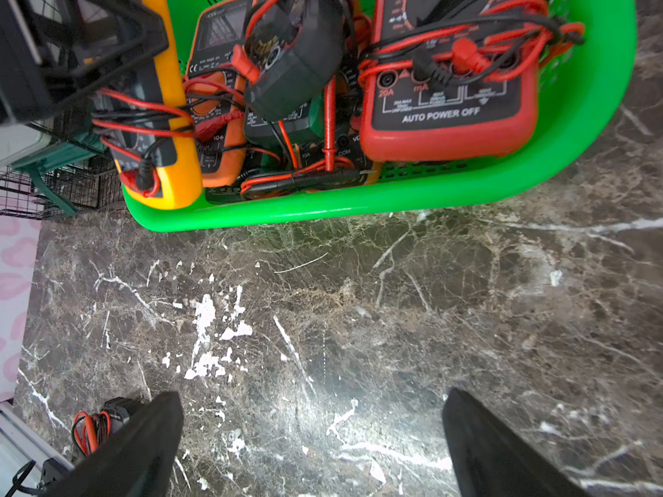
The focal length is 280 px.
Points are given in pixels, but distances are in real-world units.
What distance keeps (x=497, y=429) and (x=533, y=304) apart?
7.08 inches

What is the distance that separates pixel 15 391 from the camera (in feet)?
1.629

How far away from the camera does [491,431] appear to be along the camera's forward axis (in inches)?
3.02

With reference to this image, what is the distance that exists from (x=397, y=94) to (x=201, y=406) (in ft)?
1.202

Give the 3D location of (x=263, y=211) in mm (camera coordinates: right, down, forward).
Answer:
(-50, -25, 200)

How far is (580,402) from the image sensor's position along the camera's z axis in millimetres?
207

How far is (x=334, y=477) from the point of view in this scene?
263 mm

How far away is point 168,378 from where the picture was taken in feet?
1.153

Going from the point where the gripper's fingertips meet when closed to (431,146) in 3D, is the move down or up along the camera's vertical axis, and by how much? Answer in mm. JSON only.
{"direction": "up", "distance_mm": 102}

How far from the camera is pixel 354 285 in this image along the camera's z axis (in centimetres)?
27.2

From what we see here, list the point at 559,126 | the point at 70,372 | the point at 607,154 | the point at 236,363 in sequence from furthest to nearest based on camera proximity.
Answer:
1. the point at 70,372
2. the point at 236,363
3. the point at 607,154
4. the point at 559,126

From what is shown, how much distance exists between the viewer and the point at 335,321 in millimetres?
276

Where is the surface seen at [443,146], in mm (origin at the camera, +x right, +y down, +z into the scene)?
(58, -50, 152)

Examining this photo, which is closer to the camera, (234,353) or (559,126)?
(559,126)

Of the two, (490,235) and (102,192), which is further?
(102,192)

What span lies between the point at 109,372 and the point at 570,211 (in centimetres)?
57.9

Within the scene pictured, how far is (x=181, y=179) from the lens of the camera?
0.586 feet

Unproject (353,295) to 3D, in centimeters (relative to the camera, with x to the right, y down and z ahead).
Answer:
(2.0, 4.2, 27.2)

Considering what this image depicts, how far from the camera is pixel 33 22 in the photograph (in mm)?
96

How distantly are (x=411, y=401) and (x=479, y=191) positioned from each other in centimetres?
17.7

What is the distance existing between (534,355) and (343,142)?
0.216 meters

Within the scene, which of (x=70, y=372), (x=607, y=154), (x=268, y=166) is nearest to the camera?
(x=607, y=154)

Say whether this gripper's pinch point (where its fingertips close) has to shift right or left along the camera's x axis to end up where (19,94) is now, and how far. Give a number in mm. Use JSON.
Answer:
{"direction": "left", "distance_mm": 110}

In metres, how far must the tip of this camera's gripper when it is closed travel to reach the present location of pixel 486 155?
0.143

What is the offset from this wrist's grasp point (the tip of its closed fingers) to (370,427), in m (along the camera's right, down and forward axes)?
(0.041, 0.100, 0.160)

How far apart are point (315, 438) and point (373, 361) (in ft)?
0.314

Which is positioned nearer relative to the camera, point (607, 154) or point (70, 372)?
point (607, 154)
